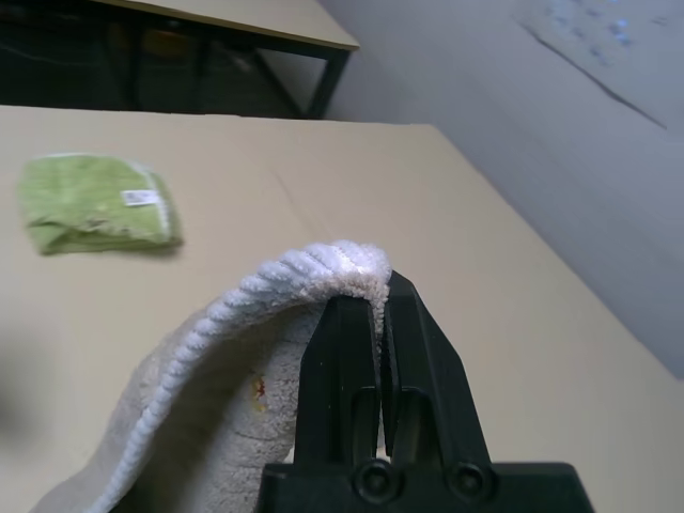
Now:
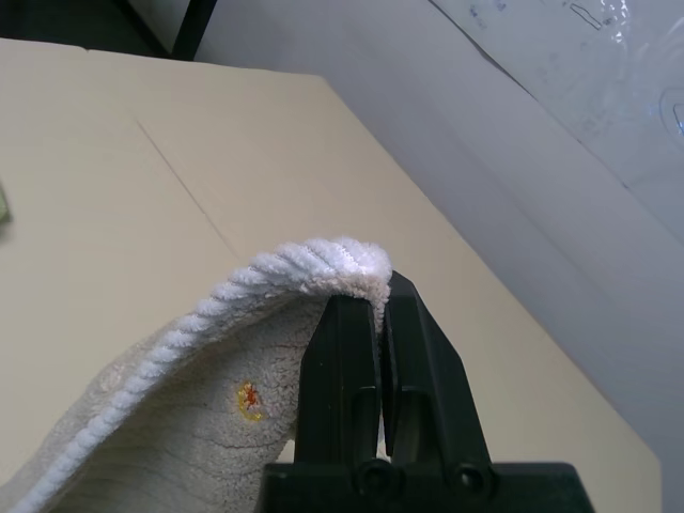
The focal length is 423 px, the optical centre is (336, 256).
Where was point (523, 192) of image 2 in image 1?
[657, 234]
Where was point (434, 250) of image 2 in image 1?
[546, 291]
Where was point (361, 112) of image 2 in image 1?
[477, 158]
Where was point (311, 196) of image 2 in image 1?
[418, 234]
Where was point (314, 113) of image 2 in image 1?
[427, 160]
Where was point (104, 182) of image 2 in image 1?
[245, 219]
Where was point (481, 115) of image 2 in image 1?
[604, 155]
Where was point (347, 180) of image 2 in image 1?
[456, 220]
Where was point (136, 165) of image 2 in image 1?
[270, 206]
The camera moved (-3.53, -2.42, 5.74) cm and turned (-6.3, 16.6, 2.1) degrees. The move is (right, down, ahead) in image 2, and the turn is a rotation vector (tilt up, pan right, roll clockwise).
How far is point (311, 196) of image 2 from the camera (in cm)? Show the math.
Same point in image 1: (418, 234)
Lens distortion: small
Corrected for the turn = (418, 234) rotated by (6.3, -16.6, -2.1) degrees = (293, 186)
Disparity in x = 293 − 311 = -18 px
Pixels from centre = 293 − 336 = -43 px
Depth = (focal length × move right − pixels from centre × move ahead) ÷ disparity = (423 × (-3.53) − (-43) × 5.74) ÷ (-18) = (-1493.19 − (-246.82)) ÷ (-18) = -1246.37 ÷ (-18) = 69.2 cm
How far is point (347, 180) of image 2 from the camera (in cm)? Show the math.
Same point in image 1: (456, 220)
Lens distortion: small
Corrected for the turn = (456, 220) rotated by (6.3, -16.6, -2.1) degrees = (329, 172)
Disparity in x = 329 − 347 = -18 px
Pixels from centre = 329 − 336 = -7 px
Depth = (focal length × move right − pixels from centre × move ahead) ÷ disparity = (423 × (-3.53) − (-7) × 5.74) ÷ (-18) = (-1493.19 − (-40.18)) ÷ (-18) = -1453.01 ÷ (-18) = 80.7 cm
